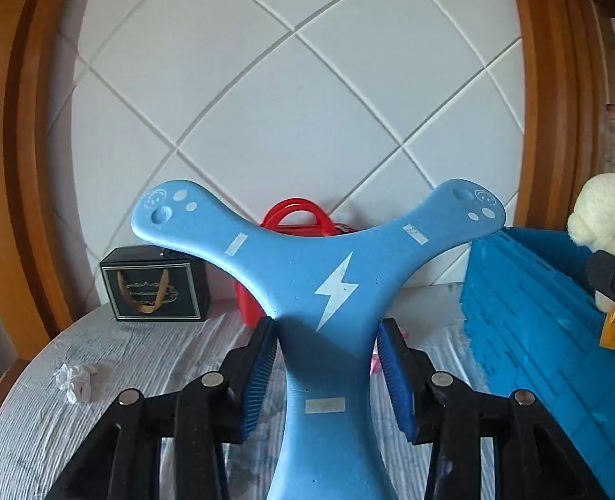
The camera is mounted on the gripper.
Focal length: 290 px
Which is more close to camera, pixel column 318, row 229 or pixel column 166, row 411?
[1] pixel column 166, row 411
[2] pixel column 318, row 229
1
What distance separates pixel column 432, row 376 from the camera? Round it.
3 inches
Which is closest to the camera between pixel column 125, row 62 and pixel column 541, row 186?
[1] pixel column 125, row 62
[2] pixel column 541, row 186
1
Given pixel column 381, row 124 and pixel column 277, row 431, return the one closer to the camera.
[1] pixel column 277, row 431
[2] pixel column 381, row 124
1
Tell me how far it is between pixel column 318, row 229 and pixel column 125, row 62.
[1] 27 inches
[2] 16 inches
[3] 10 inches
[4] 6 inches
1
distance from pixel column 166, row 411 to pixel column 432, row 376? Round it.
3 inches
